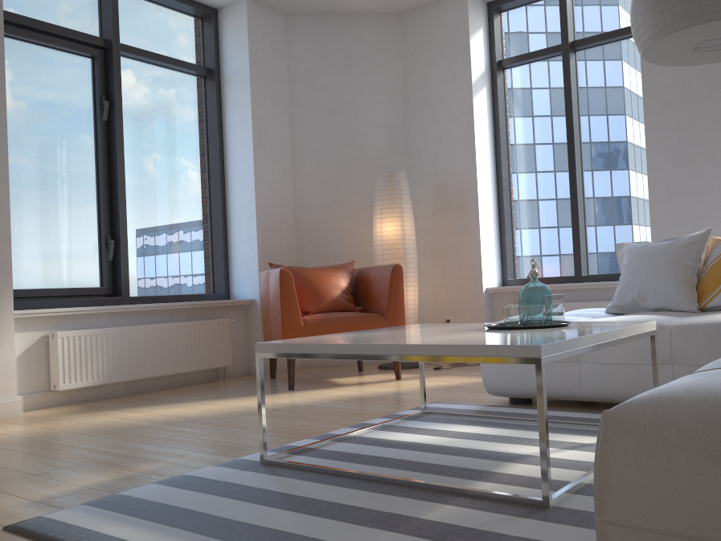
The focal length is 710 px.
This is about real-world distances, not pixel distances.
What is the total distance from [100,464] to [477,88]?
14.0 feet

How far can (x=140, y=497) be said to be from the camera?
218 centimetres

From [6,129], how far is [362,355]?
9.62ft

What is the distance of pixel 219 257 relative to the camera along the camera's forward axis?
19.0 ft

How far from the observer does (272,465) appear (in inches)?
98.9

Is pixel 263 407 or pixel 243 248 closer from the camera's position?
pixel 263 407

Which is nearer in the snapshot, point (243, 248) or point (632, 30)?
point (632, 30)

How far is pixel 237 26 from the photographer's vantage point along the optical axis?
226 inches

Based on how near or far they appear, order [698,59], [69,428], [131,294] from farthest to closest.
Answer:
[131,294] → [69,428] → [698,59]

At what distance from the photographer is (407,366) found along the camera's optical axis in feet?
18.2

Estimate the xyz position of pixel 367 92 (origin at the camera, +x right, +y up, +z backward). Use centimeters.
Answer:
(6, 152, -609)

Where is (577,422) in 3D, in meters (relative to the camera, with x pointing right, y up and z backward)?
(0.90, -0.63, -2.95)

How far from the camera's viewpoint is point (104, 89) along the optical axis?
200 inches

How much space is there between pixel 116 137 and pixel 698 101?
3980 millimetres

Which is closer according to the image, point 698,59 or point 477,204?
point 698,59

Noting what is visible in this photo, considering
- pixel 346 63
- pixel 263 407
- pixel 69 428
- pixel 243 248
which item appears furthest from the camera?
pixel 346 63

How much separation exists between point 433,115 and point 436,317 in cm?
169

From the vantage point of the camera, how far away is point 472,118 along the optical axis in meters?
5.74

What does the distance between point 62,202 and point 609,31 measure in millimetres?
4205

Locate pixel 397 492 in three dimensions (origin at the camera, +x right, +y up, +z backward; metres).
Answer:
(0.11, -0.66, -2.11)

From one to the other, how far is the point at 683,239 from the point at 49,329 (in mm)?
3707

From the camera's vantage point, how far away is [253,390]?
469cm

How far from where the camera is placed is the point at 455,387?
14.4ft
